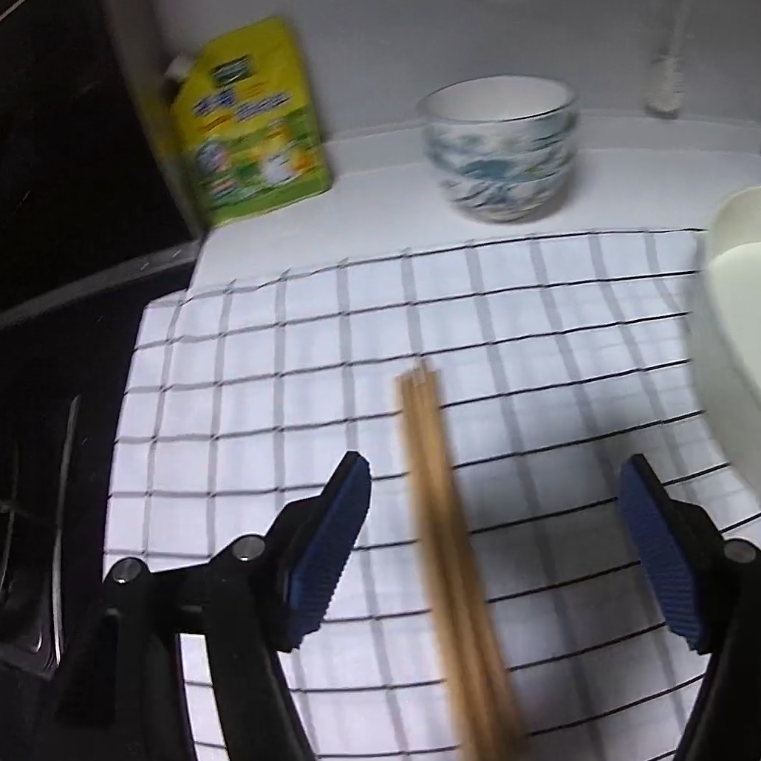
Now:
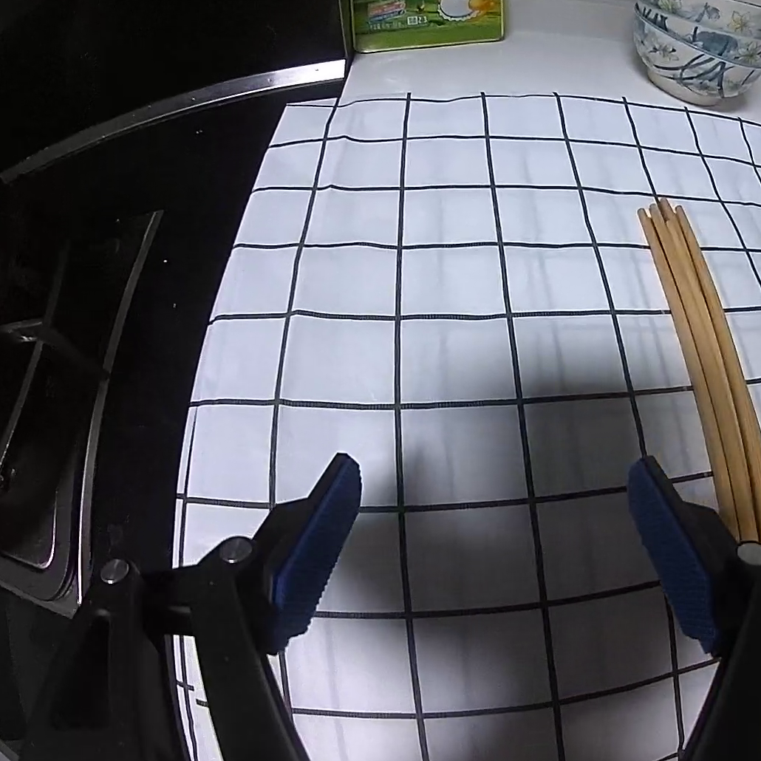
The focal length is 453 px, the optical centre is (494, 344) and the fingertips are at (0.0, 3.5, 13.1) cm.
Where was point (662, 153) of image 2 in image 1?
[434, 304]
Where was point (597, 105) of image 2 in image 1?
[380, 266]
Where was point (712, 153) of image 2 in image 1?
[495, 288]
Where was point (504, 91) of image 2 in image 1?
[304, 266]
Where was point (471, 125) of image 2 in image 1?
[271, 314]
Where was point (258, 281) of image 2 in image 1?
[132, 470]
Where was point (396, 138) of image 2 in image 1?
[220, 333]
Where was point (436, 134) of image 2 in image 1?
[245, 327]
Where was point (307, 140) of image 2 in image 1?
[160, 342]
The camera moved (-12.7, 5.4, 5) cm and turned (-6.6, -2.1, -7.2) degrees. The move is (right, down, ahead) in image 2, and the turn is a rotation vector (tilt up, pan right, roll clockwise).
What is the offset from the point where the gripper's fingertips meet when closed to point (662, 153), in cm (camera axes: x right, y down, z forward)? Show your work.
Same point in image 1: (434, 304)
Lens distortion: too large to triangulate
Depth by eye: about 25.2 cm
Right of the camera: about 10.5 cm
Down from the camera: about -12.0 cm
From the fingertips = (right, down, depth) - fingertips = (10.5, -12.0, 25.2) - (0.0, 3.5, 13.1) = (10.5, -15.5, 12.1) cm
Would closing now pinch that exact spot? no
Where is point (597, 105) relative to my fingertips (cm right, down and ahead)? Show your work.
Same point in image 1: (380, 266)
Lens distortion: too large to triangulate
Depth by eye: about 25.6 cm
Right of the camera: about 6.6 cm
Down from the camera: about -15.3 cm
From the fingertips = (right, down, depth) - fingertips = (6.6, -15.3, 25.6) - (0.0, 3.5, 13.1) = (6.6, -18.8, 12.5) cm
Would closing now pinch that exact spot? no
